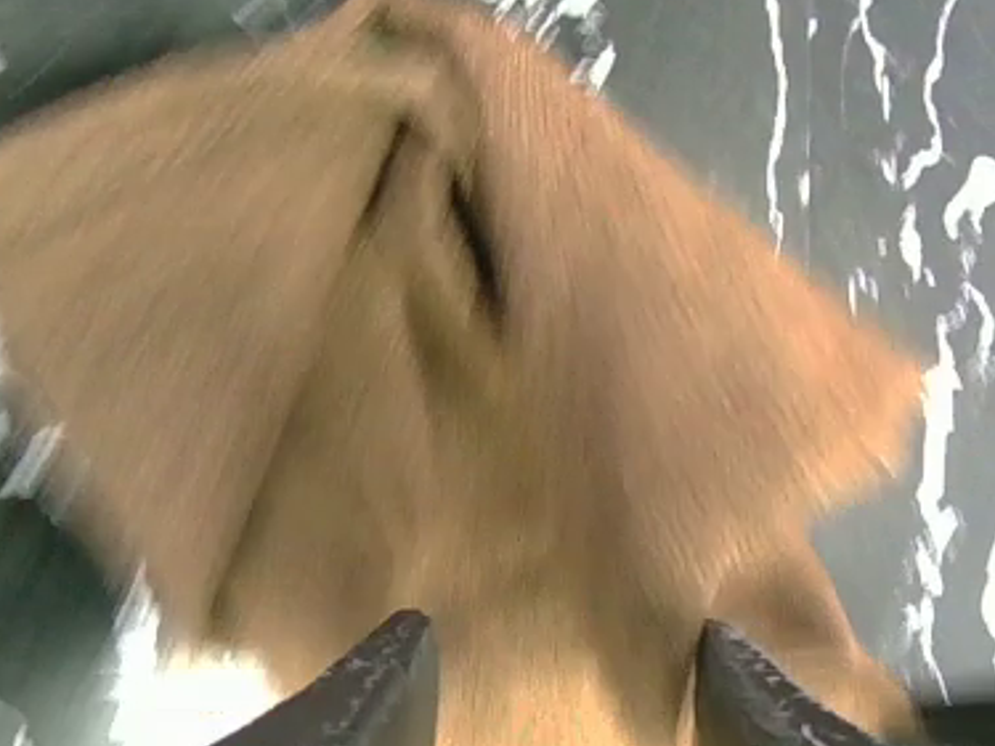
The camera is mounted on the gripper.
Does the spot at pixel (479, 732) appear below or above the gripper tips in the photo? Below
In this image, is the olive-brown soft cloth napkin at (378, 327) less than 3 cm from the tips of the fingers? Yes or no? No
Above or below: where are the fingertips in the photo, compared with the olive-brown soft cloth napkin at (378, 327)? Below
